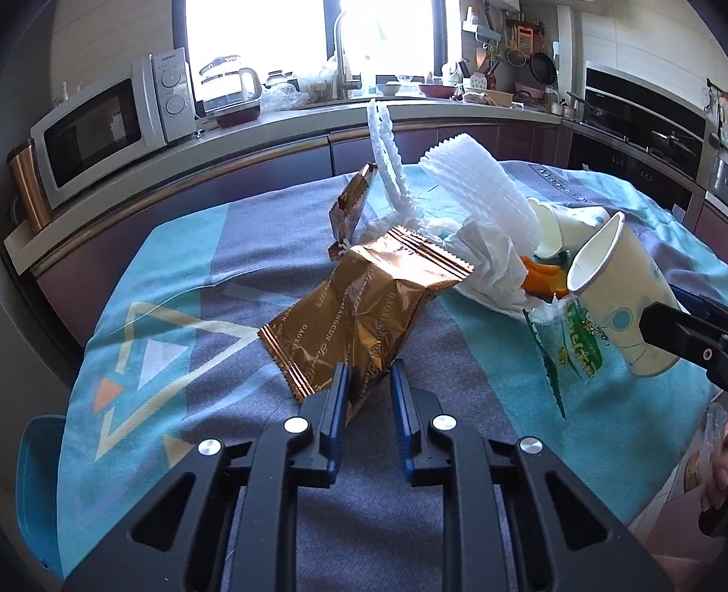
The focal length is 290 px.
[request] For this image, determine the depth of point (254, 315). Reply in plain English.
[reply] From the lens, point (254, 315) is about 0.184 metres away.
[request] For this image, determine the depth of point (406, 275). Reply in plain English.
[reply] From the lens, point (406, 275) is about 0.120 metres away.
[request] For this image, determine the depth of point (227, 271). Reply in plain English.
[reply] From the lens, point (227, 271) is about 0.221 metres away.
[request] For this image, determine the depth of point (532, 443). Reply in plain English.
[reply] From the lens, point (532, 443) is about 0.061 metres away.
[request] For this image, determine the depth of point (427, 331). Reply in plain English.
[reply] From the lens, point (427, 331) is about 0.166 metres away.
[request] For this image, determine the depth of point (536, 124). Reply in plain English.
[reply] From the lens, point (536, 124) is about 0.951 metres away.
